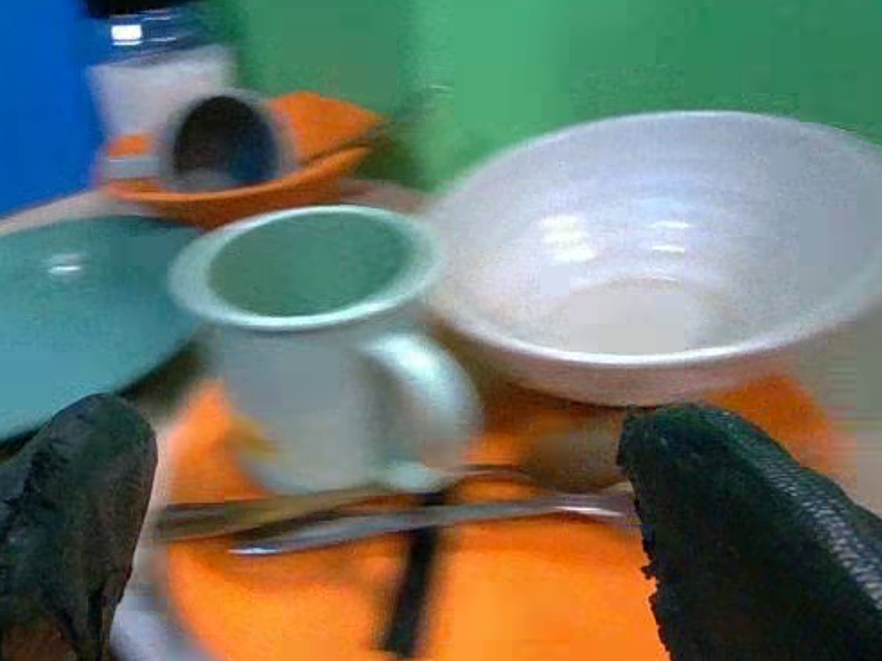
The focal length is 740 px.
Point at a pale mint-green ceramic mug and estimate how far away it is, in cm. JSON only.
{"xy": [345, 397], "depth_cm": 22.3}
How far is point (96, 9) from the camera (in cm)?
50.3
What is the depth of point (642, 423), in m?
0.09
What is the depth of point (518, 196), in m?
0.32
